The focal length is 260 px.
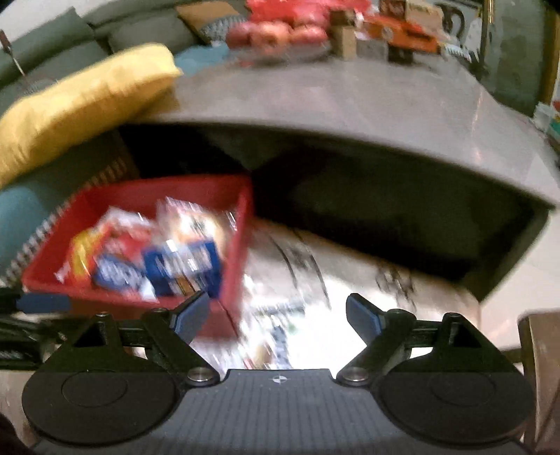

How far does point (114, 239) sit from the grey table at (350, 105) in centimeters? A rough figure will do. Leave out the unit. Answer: 32
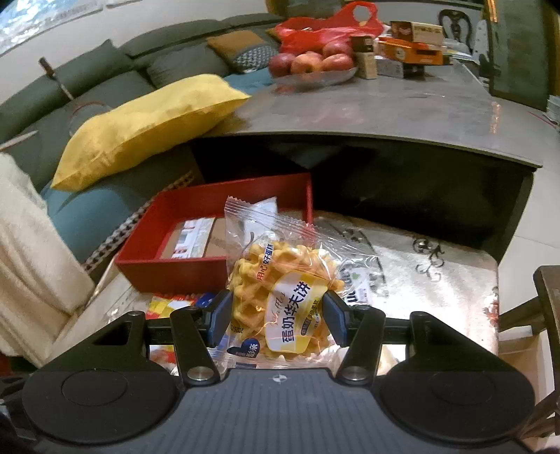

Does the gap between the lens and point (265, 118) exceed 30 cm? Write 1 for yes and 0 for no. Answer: 1
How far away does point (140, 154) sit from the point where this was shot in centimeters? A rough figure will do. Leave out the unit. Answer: 40
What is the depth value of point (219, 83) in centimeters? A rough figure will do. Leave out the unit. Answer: 40
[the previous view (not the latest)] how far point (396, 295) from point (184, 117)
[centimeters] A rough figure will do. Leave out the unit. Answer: 33
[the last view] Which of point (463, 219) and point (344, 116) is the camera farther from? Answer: point (344, 116)
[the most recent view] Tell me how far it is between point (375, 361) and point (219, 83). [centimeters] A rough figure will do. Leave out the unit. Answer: 48
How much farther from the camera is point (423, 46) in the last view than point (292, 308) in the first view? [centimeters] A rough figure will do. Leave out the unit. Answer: 17
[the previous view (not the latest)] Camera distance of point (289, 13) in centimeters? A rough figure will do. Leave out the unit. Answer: 45
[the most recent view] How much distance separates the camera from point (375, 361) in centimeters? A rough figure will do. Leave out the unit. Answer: 6
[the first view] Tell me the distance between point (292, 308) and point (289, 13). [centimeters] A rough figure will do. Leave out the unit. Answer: 64
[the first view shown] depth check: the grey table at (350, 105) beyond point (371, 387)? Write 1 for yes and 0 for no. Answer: 1
